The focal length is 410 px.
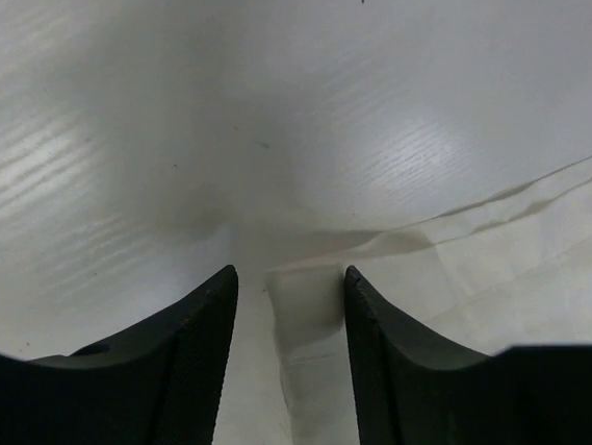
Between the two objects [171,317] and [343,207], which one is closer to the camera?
[171,317]

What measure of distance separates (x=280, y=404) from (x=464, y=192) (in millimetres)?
142

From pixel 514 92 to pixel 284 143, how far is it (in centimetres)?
11.2

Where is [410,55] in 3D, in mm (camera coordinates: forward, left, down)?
(165, -46, -68)

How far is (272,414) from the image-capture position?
0.211 metres

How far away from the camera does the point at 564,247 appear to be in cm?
22.7

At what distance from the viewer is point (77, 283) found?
0.518 ft

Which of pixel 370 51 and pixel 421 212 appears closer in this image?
pixel 370 51

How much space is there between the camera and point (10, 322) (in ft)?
0.510

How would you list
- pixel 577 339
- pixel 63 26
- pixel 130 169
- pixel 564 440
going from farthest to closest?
pixel 577 339
pixel 130 169
pixel 63 26
pixel 564 440

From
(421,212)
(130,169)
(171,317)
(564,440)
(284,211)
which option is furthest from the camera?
(421,212)

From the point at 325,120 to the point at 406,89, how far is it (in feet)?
0.124

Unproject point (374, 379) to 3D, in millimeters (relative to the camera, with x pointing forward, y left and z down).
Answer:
(87, -17, 34)

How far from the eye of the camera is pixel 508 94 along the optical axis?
18.5 cm

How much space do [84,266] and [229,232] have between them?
56 mm

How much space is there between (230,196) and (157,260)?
0.039 meters

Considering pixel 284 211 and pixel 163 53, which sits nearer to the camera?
pixel 163 53

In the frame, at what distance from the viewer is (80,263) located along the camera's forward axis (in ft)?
0.509

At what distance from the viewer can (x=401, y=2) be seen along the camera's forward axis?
0.156 metres

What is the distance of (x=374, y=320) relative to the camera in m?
0.095

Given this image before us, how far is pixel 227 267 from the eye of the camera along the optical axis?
15.0cm

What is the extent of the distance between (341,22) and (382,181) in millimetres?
67

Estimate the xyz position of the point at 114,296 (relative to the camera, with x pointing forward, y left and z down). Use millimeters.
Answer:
(164, 72, 30)
